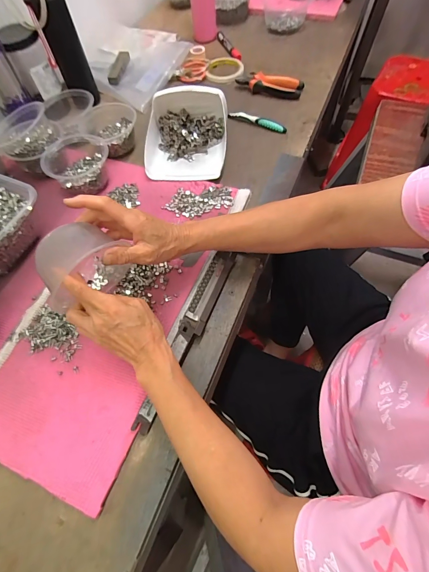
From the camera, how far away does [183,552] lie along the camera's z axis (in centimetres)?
79.3

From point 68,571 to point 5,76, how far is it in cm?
79.6

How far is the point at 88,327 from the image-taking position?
0.35 m

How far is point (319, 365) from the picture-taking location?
0.63 meters

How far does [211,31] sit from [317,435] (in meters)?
1.10

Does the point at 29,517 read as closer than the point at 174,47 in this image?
Yes

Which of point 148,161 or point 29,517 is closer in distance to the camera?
point 29,517

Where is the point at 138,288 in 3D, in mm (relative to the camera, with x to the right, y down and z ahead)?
(-117, 7, 457)

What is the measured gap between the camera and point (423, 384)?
0.813ft

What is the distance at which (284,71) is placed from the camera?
2.483ft

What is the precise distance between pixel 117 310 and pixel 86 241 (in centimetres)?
9.1

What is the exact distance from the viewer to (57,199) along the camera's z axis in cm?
56.1

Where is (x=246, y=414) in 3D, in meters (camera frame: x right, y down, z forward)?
(0.059, 0.248, 0.565)

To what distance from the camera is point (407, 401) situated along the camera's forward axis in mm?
256

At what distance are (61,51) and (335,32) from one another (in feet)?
2.25

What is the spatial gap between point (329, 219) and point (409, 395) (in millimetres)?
241

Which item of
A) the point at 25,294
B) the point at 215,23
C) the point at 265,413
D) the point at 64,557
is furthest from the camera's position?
the point at 215,23

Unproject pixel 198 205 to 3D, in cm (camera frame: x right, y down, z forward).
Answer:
(-3.0, -13.7, 53.5)

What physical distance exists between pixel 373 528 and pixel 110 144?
2.177ft

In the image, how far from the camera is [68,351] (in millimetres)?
413

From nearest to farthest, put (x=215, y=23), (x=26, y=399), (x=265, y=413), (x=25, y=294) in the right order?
(x=26, y=399) < (x=25, y=294) < (x=265, y=413) < (x=215, y=23)

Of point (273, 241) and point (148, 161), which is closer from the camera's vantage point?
point (273, 241)

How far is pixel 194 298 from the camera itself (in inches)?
17.24
